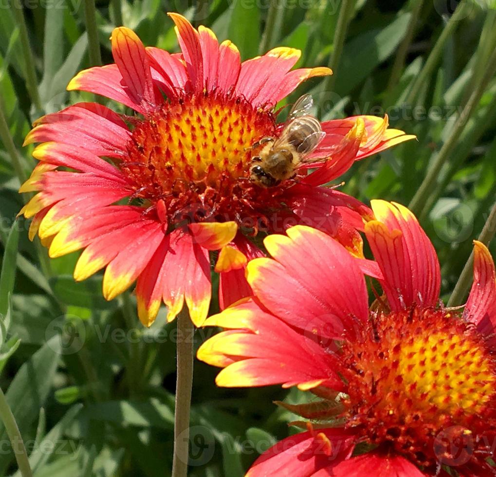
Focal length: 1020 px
Measure the width of the red and yellow flower seen at (x=184, y=171) from the image. Tell me briefly.
=> About 0.065 m.
Teleop here, how wide is the flower center disc seen at (x=197, y=155) so I can set the jaws? Tell me briefly.
=> Around 0.026 m, I'd say.
Give me the range from the camera to the honeybee. Tell me briefly.
=> 0.171 m, roughly.
Give the depth of the flower center disc seen at (x=197, y=155) relative to the camera. Tell me briefly.
=> Looks like 0.169 m.
Seen from the camera, which is farther off, the red and yellow flower seen at (x=184, y=171) or the green leaf seen at (x=134, y=413)? Tell me briefly.
=> The green leaf is further away.
